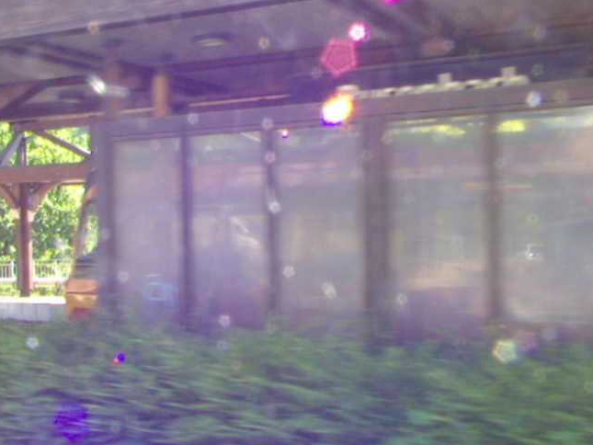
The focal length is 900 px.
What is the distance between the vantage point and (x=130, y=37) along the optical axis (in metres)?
5.92

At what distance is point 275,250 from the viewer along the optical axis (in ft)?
17.7

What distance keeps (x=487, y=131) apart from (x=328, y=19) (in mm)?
1375

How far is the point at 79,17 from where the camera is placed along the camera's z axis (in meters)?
5.27

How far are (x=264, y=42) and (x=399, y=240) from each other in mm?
1877

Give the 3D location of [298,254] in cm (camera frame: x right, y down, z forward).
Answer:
(0, 18, 540)

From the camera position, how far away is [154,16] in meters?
5.08

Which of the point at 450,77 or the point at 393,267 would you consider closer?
the point at 393,267

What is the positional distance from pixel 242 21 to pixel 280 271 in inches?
58.6

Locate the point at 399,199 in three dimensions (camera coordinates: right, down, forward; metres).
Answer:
(0.56, -0.12, 5.13)

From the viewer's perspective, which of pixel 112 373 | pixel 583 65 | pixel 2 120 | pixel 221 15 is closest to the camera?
pixel 112 373

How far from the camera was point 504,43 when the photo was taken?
661 cm

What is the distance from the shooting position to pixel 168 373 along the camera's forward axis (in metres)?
4.69

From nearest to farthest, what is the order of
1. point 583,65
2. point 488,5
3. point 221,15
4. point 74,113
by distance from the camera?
point 221,15, point 488,5, point 583,65, point 74,113

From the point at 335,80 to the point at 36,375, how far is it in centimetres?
306

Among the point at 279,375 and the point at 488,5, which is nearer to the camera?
the point at 279,375

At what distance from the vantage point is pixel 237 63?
7344mm

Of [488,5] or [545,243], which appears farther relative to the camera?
[488,5]

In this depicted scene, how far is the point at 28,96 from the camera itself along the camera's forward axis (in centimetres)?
792

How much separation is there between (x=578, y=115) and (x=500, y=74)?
1434 mm

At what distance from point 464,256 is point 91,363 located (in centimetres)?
208

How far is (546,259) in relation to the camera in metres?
4.85

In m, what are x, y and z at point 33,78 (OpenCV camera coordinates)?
(-2.22, -1.17, 7.43)
